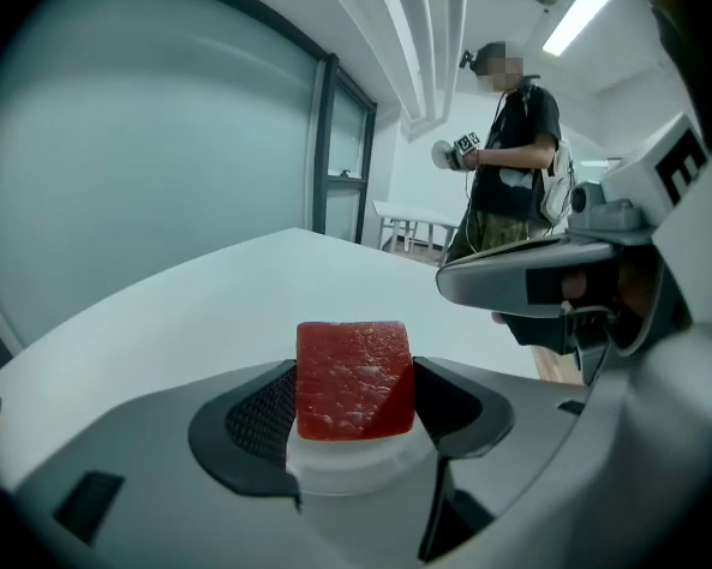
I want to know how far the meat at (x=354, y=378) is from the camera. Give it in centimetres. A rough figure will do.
approx. 8 centimetres
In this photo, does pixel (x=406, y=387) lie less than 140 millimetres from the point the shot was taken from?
yes
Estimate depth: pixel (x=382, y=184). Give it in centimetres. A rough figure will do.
approx. 182 centimetres
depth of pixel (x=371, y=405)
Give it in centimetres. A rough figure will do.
approx. 8 centimetres
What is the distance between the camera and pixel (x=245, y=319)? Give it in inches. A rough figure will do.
approx. 8 inches
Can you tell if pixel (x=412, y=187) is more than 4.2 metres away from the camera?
no
